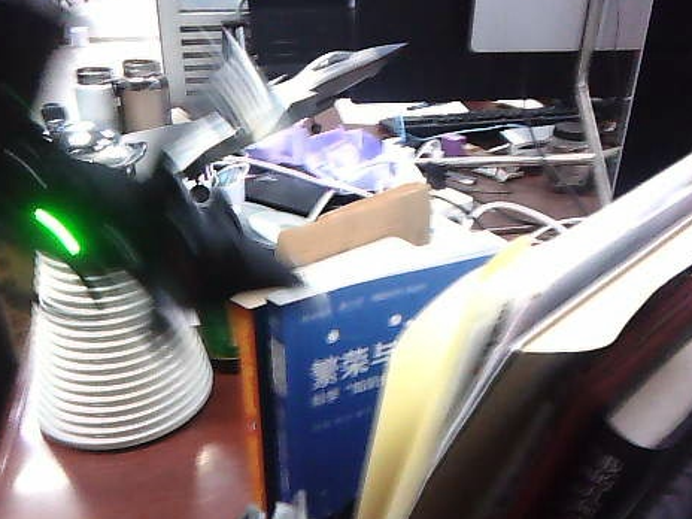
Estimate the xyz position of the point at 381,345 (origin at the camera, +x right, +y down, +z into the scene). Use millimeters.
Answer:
(22, 54, 428)

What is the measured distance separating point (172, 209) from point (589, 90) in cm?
99.3

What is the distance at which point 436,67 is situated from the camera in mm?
1088

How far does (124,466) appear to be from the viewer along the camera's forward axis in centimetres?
59.3

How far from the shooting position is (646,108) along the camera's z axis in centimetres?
57.5

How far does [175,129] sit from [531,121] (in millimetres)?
738

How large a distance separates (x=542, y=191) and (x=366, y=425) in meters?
0.800

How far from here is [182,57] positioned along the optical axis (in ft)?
9.019

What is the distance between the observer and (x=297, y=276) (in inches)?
14.10

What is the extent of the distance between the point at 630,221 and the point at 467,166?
0.928m

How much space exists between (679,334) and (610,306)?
0.150 m

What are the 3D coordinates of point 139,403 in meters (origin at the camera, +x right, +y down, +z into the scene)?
(-0.184, 0.128, 0.600)

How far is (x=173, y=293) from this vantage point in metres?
0.311

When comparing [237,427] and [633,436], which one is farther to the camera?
[237,427]

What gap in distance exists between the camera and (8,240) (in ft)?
0.948

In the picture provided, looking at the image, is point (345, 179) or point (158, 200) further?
point (345, 179)

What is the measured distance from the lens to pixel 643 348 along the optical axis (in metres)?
0.319

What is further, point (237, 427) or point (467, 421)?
point (237, 427)

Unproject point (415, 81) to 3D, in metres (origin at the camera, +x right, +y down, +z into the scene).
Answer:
(0.111, -0.287, 1.097)

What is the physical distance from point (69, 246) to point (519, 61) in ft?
3.110

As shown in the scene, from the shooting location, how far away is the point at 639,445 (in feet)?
0.940

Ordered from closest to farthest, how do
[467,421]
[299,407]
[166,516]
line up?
1. [467,421]
2. [299,407]
3. [166,516]

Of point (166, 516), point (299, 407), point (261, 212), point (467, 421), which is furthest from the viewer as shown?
point (261, 212)
